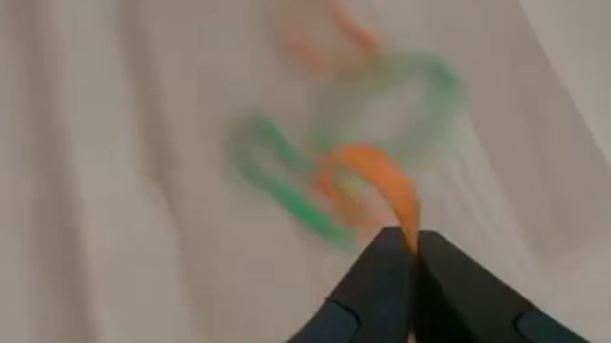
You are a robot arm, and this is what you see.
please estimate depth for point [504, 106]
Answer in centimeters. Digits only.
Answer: 25.5
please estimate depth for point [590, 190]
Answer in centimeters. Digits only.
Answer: 23.6
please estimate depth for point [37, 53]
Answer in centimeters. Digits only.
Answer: 30.9
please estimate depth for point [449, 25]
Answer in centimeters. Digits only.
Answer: 27.4
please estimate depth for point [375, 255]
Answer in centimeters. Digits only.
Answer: 9.0
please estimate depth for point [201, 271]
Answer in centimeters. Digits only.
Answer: 25.5
